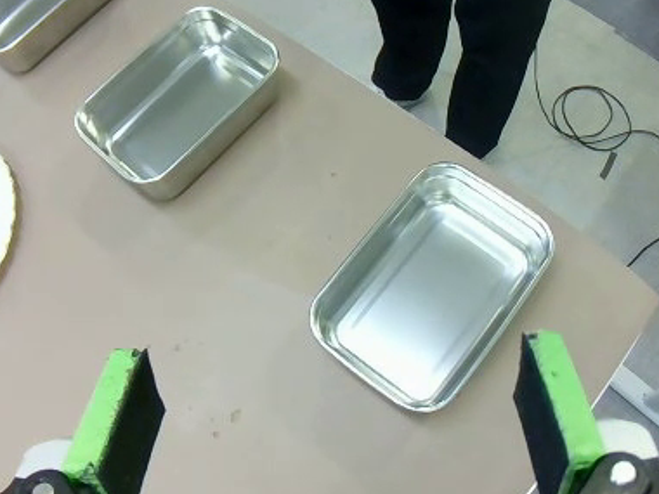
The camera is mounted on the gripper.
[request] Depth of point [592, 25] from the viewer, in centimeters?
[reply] 170.5 cm
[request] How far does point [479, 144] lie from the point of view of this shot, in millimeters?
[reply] 1428 mm
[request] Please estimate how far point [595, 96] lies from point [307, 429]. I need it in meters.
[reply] 1.472 m
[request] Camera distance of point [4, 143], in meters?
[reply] 0.619 m
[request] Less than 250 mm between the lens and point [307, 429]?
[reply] no
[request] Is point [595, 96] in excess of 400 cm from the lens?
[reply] no
